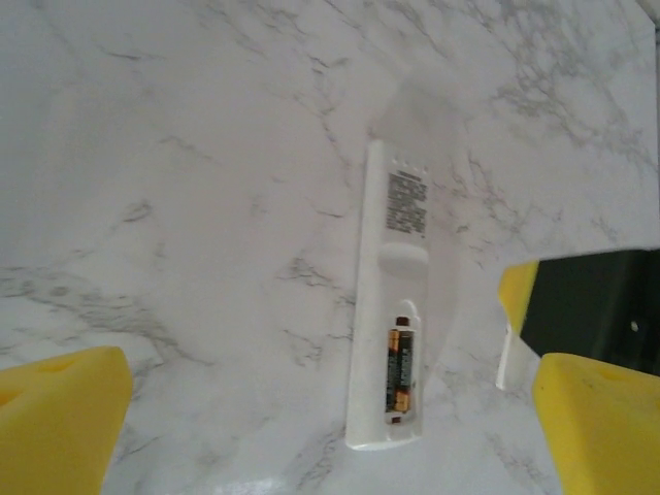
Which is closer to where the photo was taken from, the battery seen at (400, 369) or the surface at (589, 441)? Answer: The surface at (589, 441) is nearer.
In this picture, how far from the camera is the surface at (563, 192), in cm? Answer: 40.1 centimeters or so.
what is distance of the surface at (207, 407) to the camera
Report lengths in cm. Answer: Maybe 19.1 centimeters.
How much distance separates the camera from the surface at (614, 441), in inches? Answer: Roughly 2.7 inches from the viewpoint.
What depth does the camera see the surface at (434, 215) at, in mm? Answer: 290 millimeters, roughly.
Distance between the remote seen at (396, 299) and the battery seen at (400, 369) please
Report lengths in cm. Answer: Straight line: 4.0 centimeters.
